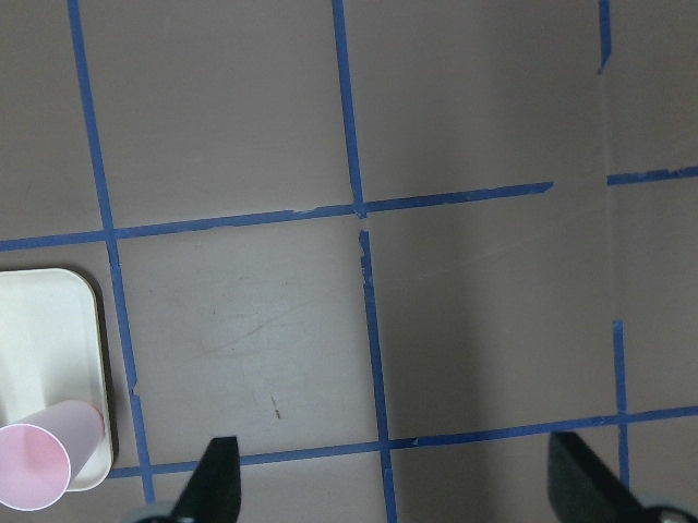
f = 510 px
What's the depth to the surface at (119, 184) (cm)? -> ~47.7 cm
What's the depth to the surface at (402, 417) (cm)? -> ~50.7 cm
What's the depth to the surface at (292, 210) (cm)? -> ~48.2 cm
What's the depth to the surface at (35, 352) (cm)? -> ~49.1 cm
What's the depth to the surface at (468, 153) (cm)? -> ~47.8 cm
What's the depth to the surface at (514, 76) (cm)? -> ~47.1 cm
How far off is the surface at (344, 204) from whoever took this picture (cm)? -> ~48.2 cm
